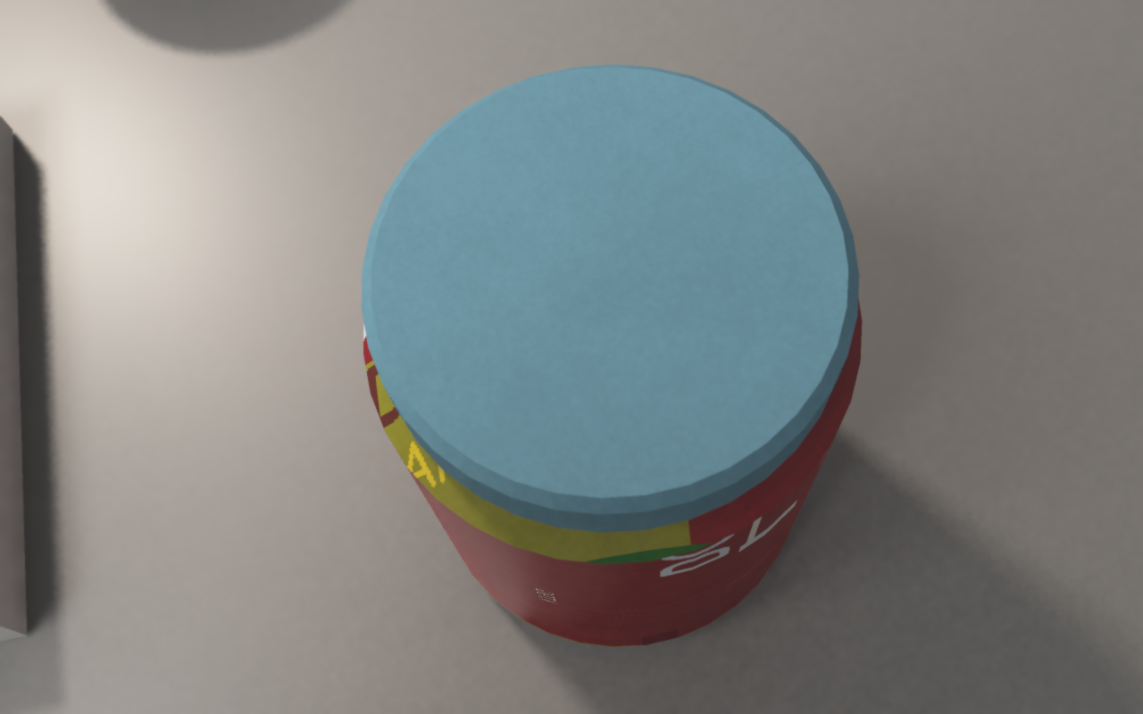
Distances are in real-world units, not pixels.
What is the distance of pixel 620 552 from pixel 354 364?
137 millimetres

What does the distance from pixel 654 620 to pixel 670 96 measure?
107mm

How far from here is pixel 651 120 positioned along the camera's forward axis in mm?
203

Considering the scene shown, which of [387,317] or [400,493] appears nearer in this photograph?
[387,317]

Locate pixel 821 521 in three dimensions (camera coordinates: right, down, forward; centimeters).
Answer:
(6.0, 3.9, 29.0)

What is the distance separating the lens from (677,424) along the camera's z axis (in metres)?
0.182

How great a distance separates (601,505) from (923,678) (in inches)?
5.21

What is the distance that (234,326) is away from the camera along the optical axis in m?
0.317

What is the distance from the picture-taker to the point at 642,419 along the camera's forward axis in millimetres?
183

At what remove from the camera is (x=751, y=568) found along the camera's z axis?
0.792 ft

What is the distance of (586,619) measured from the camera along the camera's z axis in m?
0.246

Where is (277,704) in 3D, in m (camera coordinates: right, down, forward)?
(-0.068, 0.080, 0.280)

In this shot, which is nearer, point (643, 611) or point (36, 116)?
point (643, 611)

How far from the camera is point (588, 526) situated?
0.614 feet

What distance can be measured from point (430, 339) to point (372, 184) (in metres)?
0.152

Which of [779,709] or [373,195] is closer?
[779,709]

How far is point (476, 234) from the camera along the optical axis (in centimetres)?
19.6
